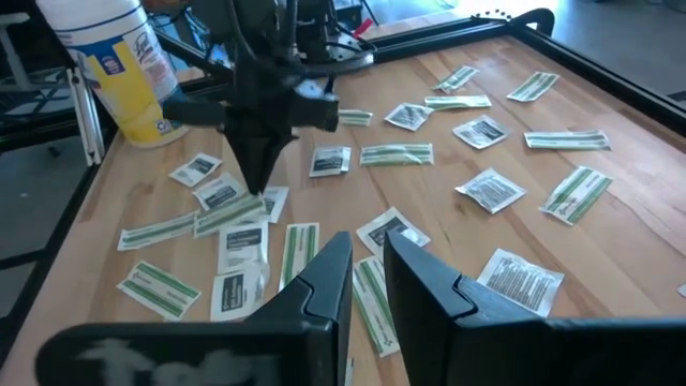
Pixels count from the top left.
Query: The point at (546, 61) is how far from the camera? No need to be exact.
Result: Around 0.56 m.
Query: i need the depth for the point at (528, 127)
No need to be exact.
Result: Around 0.44 m.
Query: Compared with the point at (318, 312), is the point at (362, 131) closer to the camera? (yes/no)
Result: No.
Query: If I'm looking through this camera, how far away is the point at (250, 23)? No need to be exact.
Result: Around 0.26 m.
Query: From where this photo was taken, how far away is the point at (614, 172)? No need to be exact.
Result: Around 0.37 m.
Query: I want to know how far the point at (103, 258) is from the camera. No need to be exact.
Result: Around 0.38 m.
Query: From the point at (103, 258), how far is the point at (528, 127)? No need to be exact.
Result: Around 0.53 m.
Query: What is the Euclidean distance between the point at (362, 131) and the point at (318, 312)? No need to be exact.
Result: Around 0.44 m.
